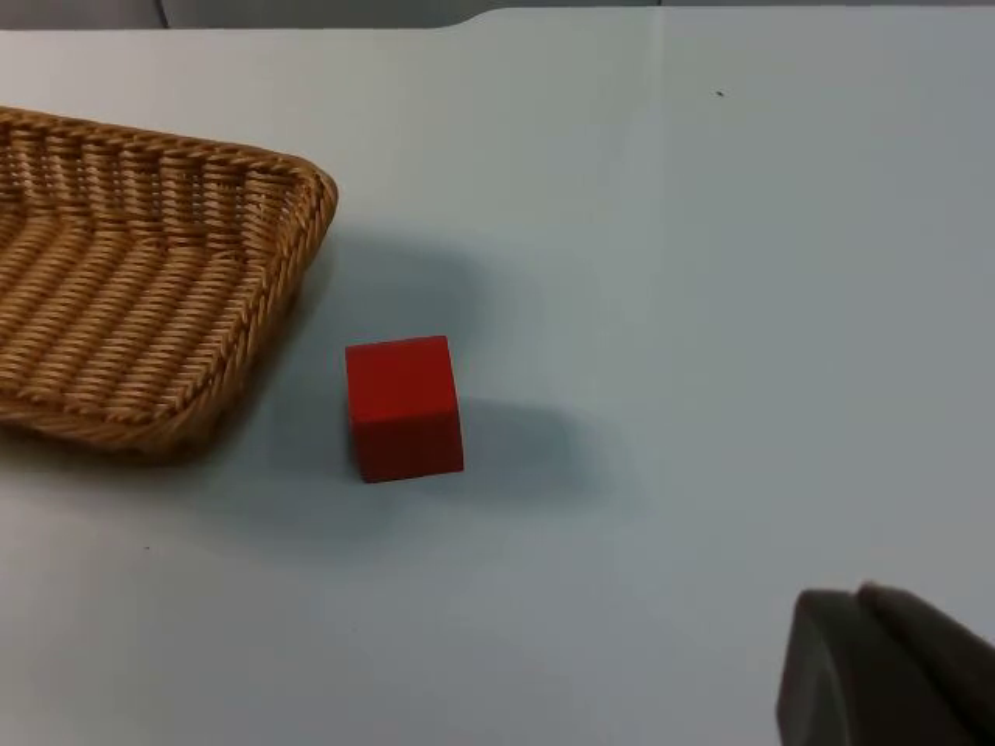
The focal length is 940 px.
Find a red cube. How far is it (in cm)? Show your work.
Position in the image: (401, 387)
Edges: (394, 342), (411, 476)
Size in the image = sqrt((411 - 394)^2 + (476 - 342)^2) = 135 px
Real size ≈ 6.5 cm
Distance = focal length * real size / size in the image = 940 * 6.5 / 135 = 45.3 cm
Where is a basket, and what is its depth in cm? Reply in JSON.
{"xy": [157, 252], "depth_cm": 55.2}
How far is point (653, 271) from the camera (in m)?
0.547
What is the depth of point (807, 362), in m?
0.499
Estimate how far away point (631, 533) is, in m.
0.436
